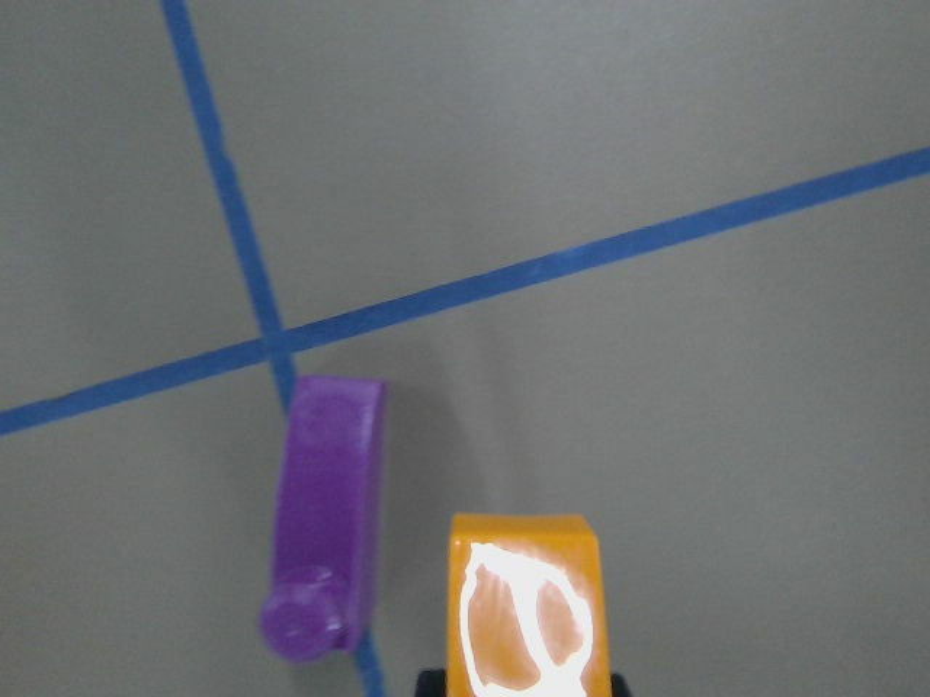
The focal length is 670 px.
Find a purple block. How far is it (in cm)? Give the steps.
Position in the image: (317, 609)
Edges: (310, 660), (349, 379)
Span in pixels = √((349 - 310)² + (660 - 379)²) = 284 px
Actual span ≈ 9.5 cm
Depth = focal length × actual span / span in pixels = 670 × 9.5 / 284 = 22.4 cm
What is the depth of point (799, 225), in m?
0.258
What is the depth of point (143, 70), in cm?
27.9
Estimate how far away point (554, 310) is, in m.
0.265
